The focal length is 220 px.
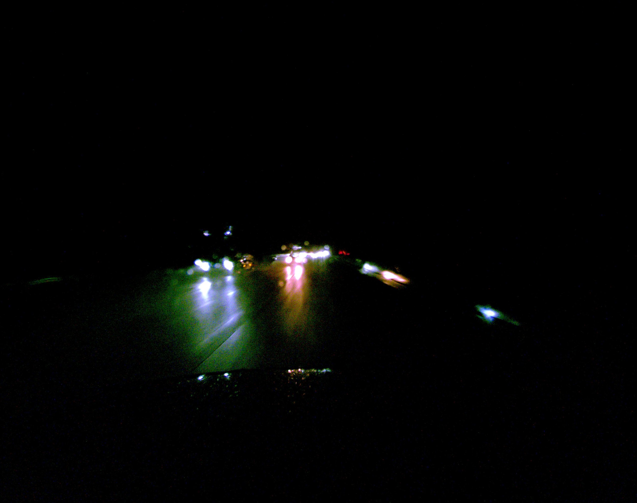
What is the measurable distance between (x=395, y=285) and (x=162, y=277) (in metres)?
18.2

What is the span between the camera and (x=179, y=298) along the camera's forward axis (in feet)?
29.3

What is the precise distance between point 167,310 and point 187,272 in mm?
16734

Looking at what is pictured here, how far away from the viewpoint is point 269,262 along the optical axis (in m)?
28.4

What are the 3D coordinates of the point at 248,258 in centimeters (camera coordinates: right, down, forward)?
(-648, 45, 2037)

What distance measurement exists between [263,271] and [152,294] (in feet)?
35.9

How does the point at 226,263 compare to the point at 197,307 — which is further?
the point at 226,263

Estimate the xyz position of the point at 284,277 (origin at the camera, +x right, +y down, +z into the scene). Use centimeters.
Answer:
(-242, 161, 1547)

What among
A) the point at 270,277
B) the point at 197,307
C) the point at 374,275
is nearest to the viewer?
the point at 197,307

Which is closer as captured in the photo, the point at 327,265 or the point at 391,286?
the point at 391,286

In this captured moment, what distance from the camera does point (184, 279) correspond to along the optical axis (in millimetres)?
15876

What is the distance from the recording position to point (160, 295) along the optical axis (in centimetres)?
984

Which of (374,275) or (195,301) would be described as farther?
(374,275)

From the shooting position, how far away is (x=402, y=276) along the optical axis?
849cm

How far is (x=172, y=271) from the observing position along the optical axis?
22833mm

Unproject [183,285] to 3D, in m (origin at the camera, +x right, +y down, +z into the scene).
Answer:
(-7.80, 1.79, 12.82)

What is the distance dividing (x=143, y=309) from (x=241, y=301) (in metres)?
3.01

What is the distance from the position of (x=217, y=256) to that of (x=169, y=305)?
9968 millimetres

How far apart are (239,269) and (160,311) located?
11.7 metres

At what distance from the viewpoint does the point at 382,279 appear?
10.9m

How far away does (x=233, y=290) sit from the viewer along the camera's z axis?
399 inches

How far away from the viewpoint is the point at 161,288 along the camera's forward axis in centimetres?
1163

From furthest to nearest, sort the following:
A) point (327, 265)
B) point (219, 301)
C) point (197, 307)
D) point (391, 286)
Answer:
1. point (327, 265)
2. point (391, 286)
3. point (219, 301)
4. point (197, 307)
